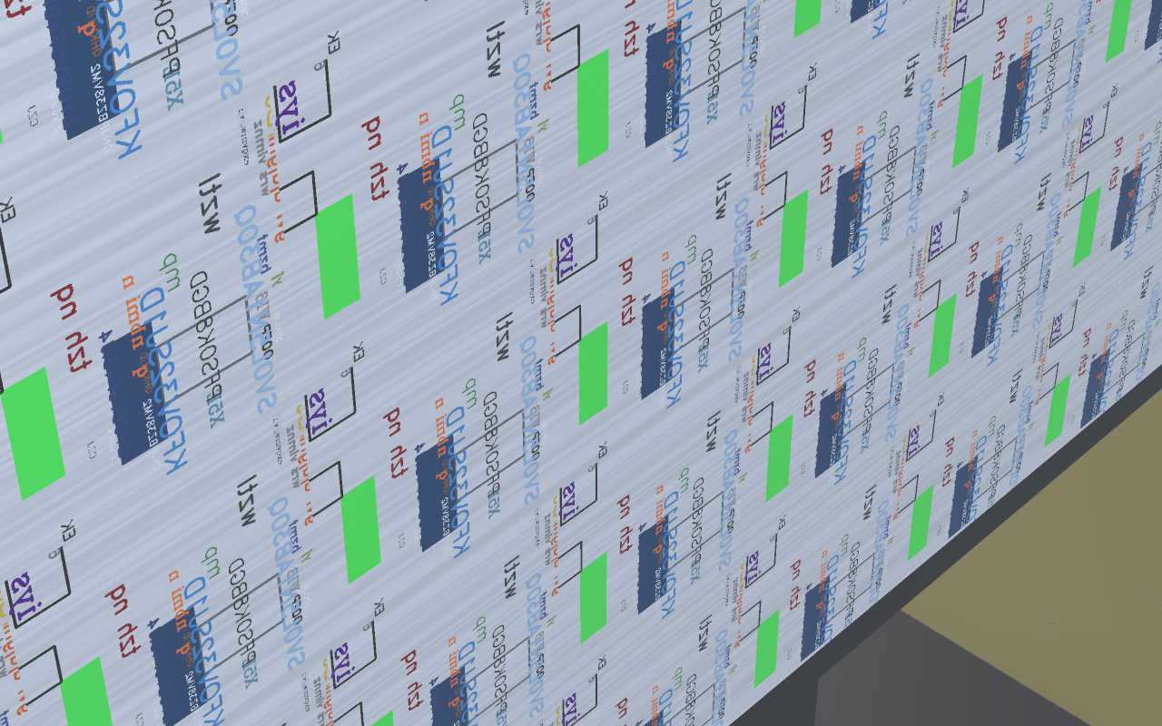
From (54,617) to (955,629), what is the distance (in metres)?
0.388

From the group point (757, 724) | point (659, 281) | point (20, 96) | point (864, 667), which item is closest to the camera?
point (20, 96)

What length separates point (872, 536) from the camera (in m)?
0.543

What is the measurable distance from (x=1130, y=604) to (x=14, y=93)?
469 mm

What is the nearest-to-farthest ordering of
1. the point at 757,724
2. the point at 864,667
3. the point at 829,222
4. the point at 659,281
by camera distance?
the point at 659,281 → the point at 829,222 → the point at 757,724 → the point at 864,667

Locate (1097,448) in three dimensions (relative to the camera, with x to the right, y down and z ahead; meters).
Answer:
(0.162, 0.027, 0.747)

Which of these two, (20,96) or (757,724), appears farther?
(757,724)

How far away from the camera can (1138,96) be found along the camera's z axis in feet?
1.789

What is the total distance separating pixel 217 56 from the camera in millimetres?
321

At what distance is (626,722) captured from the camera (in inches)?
19.45

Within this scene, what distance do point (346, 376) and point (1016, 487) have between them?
0.267 metres

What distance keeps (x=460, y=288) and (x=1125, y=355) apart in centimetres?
27.4

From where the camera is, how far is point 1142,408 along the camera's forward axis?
762mm

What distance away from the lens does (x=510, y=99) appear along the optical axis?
0.373 metres

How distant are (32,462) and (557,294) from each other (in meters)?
0.109

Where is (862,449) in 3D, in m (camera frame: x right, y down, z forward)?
(0.062, 0.019, 0.520)

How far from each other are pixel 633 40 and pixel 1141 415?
41.3 cm

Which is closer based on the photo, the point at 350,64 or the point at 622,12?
the point at 350,64

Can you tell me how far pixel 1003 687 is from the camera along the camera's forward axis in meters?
0.654

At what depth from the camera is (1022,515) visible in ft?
2.372

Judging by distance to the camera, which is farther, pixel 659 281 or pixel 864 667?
pixel 864 667

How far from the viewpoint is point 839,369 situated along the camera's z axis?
1.624 ft

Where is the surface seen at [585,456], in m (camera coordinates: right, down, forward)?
(0.001, 0.017, 0.436)
